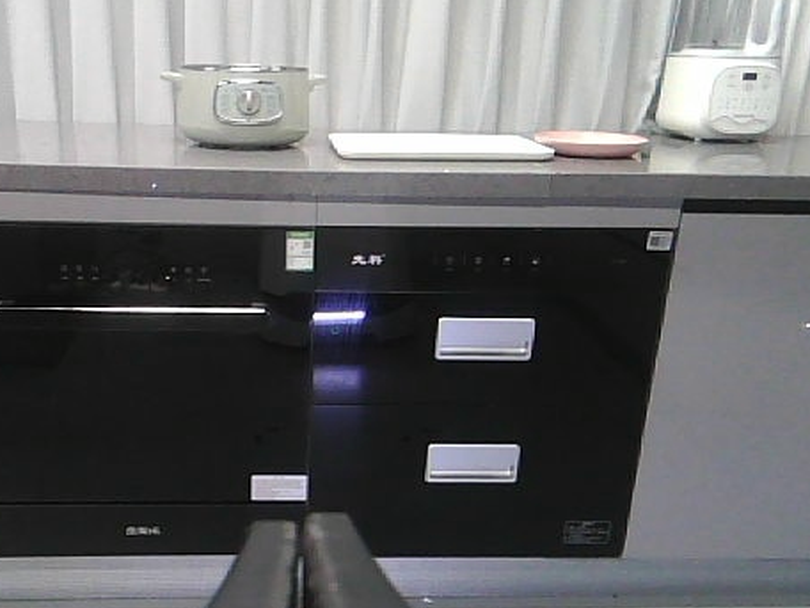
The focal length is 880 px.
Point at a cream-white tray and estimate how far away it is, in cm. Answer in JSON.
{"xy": [439, 146], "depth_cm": 157.2}
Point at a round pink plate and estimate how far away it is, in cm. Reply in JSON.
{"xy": [592, 144], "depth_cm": 152.8}
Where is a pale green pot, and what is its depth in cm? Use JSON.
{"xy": [244, 104], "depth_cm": 151.0}
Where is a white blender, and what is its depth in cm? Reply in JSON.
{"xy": [720, 56], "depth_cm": 175.0}
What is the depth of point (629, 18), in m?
1.906
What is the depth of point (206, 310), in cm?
144.2
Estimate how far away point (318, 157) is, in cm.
149.3
